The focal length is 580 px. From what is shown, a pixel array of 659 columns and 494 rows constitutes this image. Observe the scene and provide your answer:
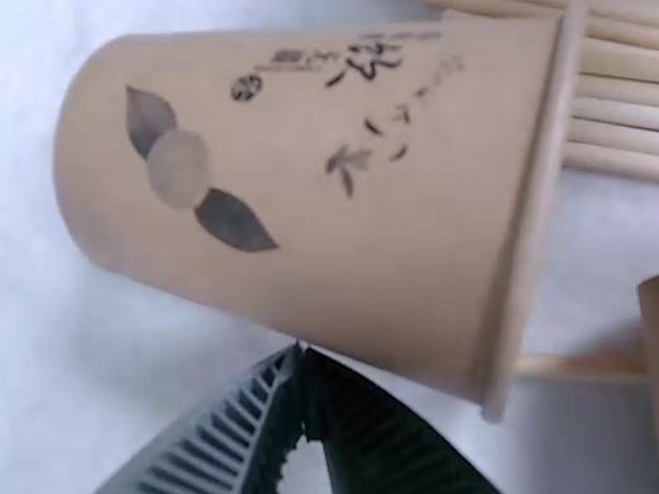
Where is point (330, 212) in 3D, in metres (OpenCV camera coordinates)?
(0.000, -0.005, 0.089)

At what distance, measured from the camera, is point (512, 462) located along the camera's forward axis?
0.428 feet

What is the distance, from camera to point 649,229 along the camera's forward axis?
13.3cm

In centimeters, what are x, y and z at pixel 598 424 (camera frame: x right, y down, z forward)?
(6.0, 4.0, 13.0)

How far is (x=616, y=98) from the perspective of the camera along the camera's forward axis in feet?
0.44

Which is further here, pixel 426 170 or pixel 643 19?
pixel 643 19

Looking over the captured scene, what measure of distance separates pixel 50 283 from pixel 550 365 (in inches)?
4.74

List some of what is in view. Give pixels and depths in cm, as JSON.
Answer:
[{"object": "cup", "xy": [309, 215], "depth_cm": 9.0}]

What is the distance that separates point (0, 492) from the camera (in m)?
0.14

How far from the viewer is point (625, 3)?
0.14 metres

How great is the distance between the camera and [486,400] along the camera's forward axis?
0.289 ft

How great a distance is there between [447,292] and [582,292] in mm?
63

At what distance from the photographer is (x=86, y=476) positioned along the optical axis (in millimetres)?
138

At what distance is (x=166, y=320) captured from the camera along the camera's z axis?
5.46 inches

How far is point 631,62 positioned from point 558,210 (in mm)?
38

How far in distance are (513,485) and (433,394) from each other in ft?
0.09

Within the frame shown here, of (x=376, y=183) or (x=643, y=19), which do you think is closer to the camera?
(x=376, y=183)
